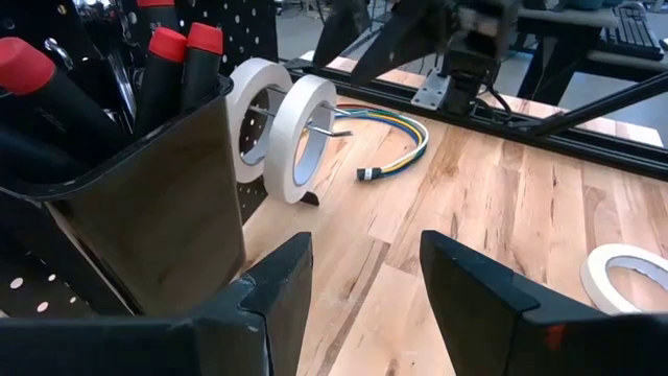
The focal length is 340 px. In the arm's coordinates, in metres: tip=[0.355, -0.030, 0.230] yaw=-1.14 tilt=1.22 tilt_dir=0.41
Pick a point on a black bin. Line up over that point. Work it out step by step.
Black bin: pixel (136, 198)
Spot straight below the gripper: below the picture
Error right in the picture ≈ -0.088 m
Error up in the picture ≈ 0.027 m
Picture right, in the arm's axes = (cos(yaw), sin(yaw)) = (cos(-1.14), sin(-1.14)) = (0.418, -0.909)
Picture up, in the arm's axes = (-sin(yaw), cos(yaw)) = (0.909, 0.418)
Move = error right × picture right + error up × picture up = -0.088 × (0.418, -0.909) + 0.027 × (0.909, 0.418) = (-0.012, 0.091) m
Target = tip + move = (0.355, -0.030) + (-0.012, 0.091) = (0.343, 0.061) m
Distance to move = √((-0.012)² + 0.091²) = 0.092 m
Lined up already (within 0.02 m)? 0.092 ≥ 0.02, so no
